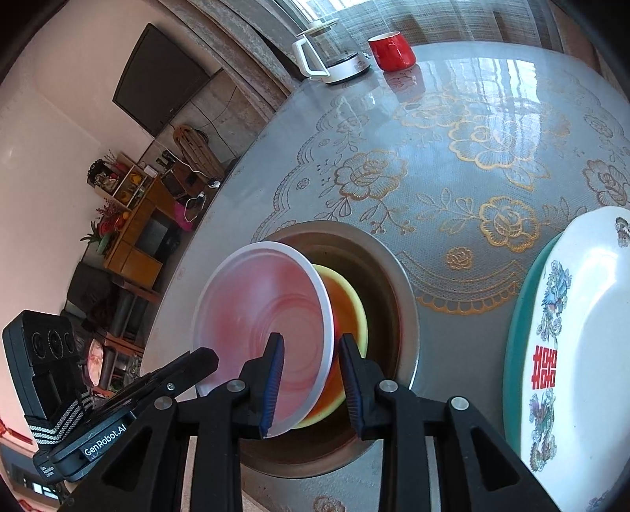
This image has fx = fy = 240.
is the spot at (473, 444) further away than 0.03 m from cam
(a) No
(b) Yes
(b)
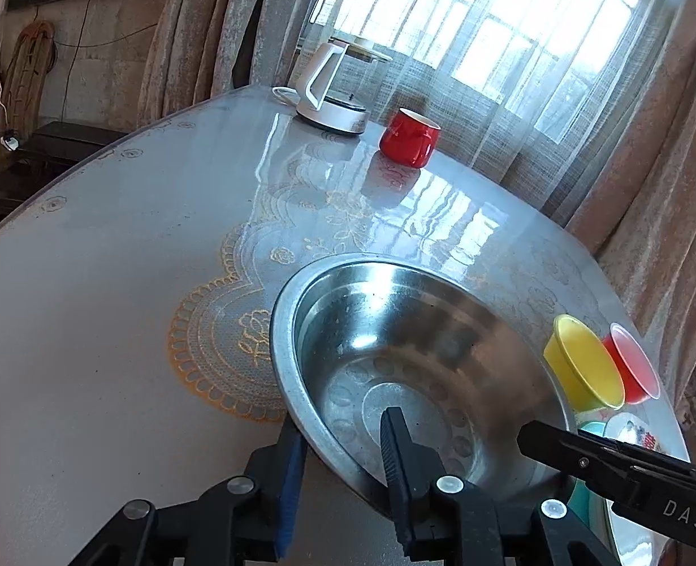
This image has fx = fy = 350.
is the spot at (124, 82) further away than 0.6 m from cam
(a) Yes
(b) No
(a)
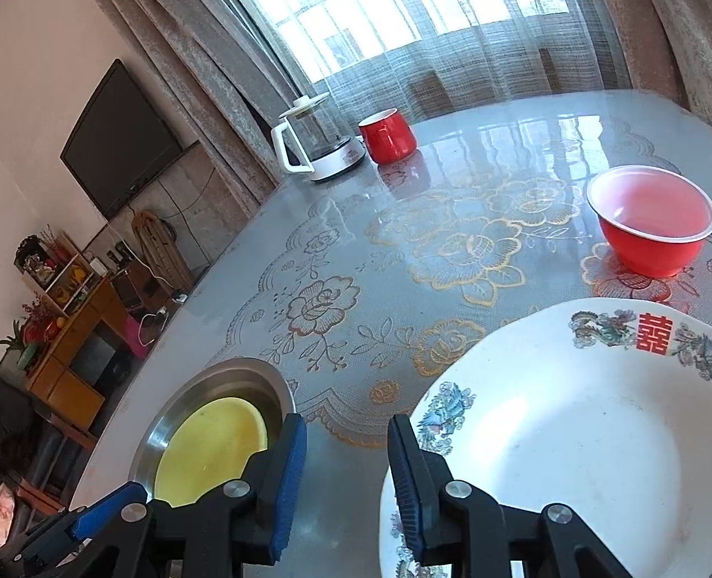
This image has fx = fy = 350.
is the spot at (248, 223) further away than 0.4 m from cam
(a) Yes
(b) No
(a)
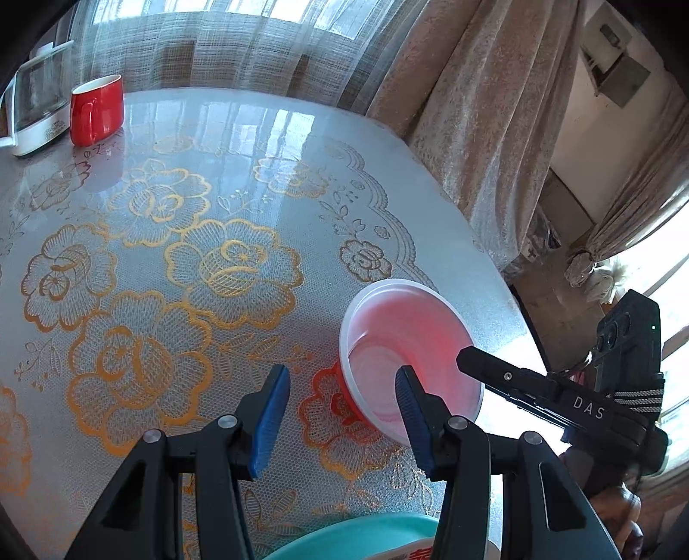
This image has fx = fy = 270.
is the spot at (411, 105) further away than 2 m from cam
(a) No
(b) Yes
(a)
